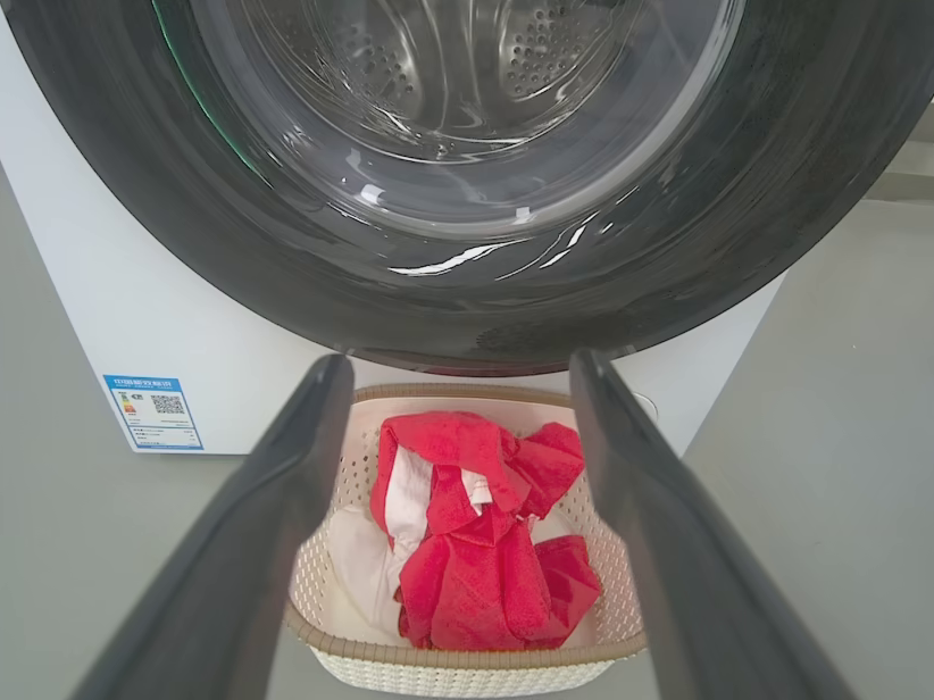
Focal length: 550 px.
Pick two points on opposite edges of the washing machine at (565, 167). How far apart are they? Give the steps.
Real size ≈ 56.5 cm
Opposite edges: (3, 167), (883, 167)
Size in pixels = 883 - 3 = 880 px
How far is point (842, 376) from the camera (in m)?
0.811
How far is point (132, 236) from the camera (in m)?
0.401
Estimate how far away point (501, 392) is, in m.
0.513
